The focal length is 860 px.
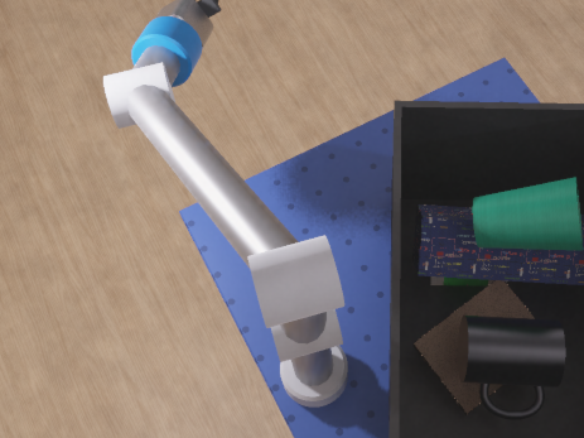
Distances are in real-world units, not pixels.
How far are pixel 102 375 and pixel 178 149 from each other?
97.8cm

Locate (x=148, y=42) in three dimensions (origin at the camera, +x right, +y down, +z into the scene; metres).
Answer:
(-0.165, -0.204, 1.014)

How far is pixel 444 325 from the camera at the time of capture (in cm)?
99.3

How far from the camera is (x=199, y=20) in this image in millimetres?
1076

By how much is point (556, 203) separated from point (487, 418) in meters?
0.285

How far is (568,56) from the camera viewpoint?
77.27 inches

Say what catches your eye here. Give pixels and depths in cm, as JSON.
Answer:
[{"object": "box", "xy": [463, 258], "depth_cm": 96.1}, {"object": "cup", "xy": [530, 217], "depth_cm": 87.2}]

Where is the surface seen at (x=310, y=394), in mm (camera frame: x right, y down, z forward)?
(22, 200, 996)

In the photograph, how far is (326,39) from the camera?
6.697 ft

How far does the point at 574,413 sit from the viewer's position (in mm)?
987

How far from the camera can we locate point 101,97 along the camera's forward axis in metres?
2.018

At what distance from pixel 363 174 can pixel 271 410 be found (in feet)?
2.187

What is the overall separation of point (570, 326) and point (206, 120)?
3.707 feet

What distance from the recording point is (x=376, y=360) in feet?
3.419

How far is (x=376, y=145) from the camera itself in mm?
1177
